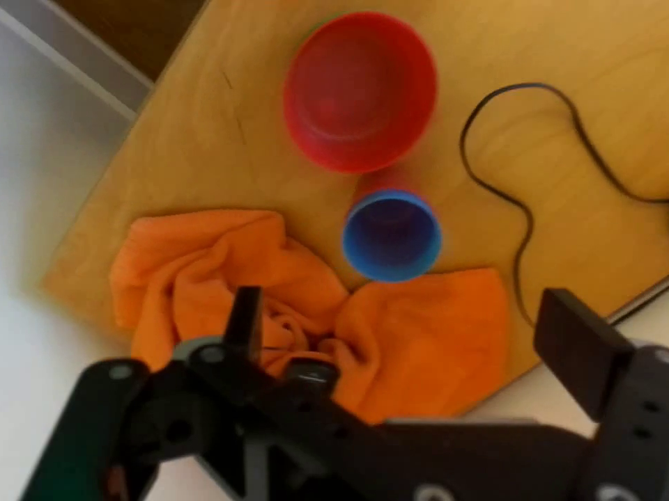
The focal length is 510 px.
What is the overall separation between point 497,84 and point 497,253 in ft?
0.537

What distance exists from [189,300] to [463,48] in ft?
1.054

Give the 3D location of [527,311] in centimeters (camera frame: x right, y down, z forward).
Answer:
(20.0, 6.4, 54.7)

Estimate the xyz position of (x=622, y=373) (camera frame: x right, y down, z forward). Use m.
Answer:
(0.060, 0.026, 0.112)

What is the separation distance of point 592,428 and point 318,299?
0.290m

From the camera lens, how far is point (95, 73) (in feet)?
3.531

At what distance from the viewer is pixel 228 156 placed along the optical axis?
0.475m

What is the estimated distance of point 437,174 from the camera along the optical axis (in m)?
0.474

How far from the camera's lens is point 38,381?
0.578 m

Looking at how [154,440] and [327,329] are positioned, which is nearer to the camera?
[154,440]

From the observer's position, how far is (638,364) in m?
0.117

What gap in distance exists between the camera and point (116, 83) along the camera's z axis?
110.4 centimetres

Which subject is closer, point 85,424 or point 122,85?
point 85,424

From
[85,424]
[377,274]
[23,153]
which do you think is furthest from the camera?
[23,153]

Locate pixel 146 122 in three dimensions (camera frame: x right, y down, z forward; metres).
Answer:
(-0.174, -0.119, 0.463)

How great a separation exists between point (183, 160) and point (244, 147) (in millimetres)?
62

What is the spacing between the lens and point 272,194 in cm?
49.2

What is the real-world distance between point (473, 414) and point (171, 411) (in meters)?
0.542

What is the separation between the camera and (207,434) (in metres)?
0.114

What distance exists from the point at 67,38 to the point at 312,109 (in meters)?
0.930

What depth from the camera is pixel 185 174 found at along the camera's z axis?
0.486 metres

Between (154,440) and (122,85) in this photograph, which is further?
(122,85)

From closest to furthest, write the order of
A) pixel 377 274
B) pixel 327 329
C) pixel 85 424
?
pixel 85 424
pixel 377 274
pixel 327 329
